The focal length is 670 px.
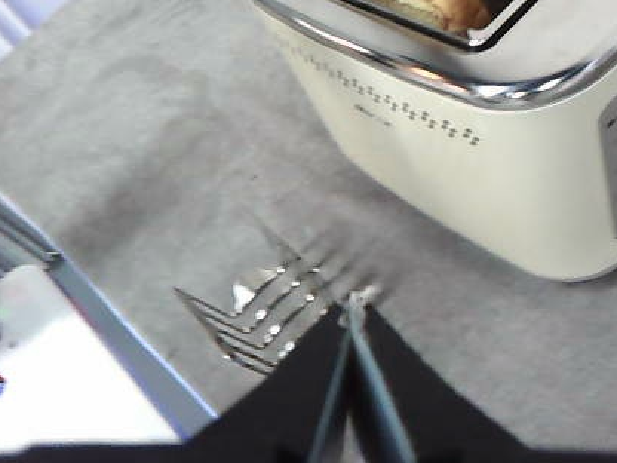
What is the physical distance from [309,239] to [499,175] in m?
0.21

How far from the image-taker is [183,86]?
67.8cm

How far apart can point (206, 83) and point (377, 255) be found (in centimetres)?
29.4

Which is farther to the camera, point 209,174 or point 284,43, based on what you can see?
point 209,174

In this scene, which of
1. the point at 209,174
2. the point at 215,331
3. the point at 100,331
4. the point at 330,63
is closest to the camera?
the point at 330,63

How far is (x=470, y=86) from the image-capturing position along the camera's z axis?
0.924 ft

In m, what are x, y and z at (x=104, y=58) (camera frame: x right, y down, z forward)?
(-0.230, -0.196, 0.767)

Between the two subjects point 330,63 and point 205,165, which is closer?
point 330,63

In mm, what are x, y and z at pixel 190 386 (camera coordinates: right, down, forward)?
(-81, 107, 480)

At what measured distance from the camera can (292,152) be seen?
563 millimetres

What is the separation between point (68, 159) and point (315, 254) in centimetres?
32.1

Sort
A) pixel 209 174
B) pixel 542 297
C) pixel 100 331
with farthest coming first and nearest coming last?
pixel 209 174 > pixel 100 331 > pixel 542 297

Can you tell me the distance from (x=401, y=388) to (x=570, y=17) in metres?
0.23

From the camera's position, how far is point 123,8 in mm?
815

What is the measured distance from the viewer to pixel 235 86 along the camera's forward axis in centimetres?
64.4

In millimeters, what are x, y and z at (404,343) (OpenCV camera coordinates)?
(16, 18, 110)

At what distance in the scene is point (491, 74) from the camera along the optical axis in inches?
10.92

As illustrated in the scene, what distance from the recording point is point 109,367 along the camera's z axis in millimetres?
518

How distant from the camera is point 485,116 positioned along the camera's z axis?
28.4 centimetres

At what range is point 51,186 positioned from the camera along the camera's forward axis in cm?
67.3

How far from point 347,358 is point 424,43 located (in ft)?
0.74

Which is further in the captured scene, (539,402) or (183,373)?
(183,373)

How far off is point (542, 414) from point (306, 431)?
1.062 ft
